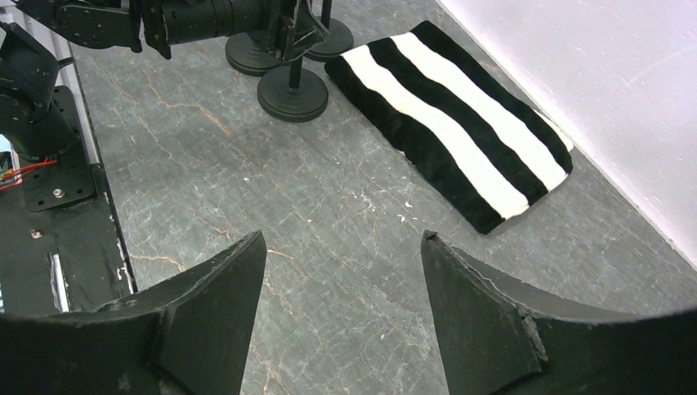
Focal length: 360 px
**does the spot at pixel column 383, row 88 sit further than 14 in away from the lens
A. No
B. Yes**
B

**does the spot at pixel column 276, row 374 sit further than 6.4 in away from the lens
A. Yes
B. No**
A

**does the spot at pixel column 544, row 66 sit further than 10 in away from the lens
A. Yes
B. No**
A

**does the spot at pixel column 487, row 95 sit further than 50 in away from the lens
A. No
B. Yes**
A

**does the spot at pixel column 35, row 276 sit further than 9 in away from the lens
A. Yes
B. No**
A

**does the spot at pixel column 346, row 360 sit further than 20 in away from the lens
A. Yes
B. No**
B

